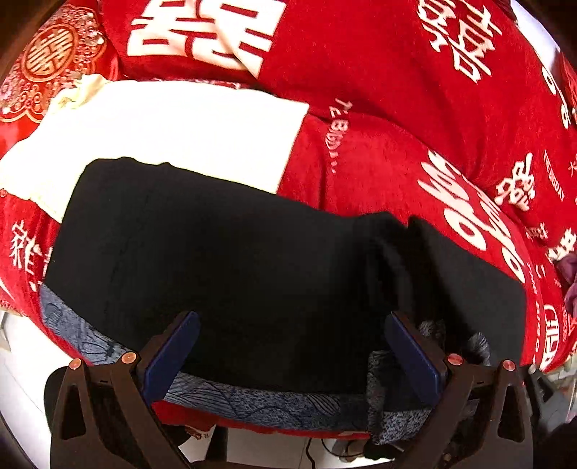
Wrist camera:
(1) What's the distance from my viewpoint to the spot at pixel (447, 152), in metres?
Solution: 0.389 m.
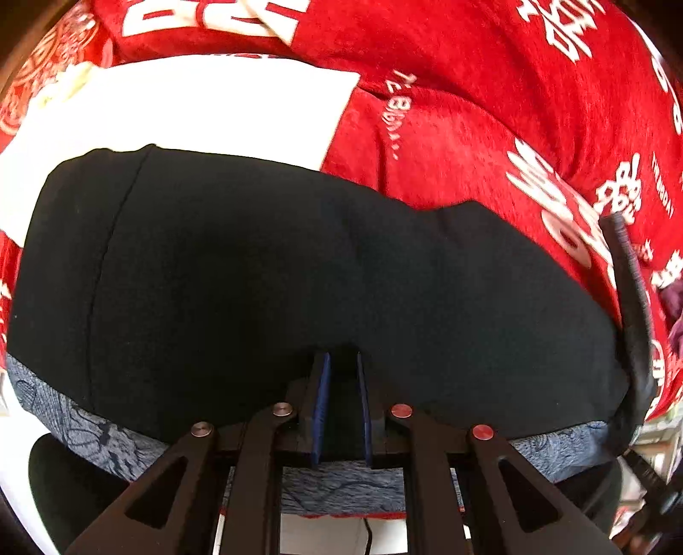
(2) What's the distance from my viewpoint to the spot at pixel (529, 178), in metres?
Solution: 0.291 m.
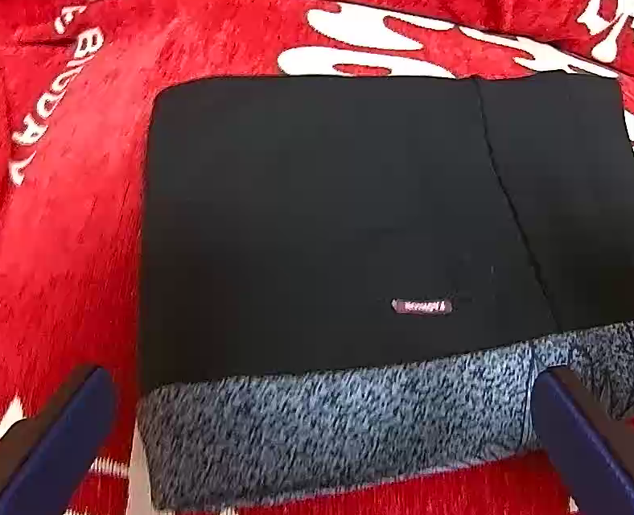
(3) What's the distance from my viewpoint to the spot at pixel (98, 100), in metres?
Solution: 0.320 m.
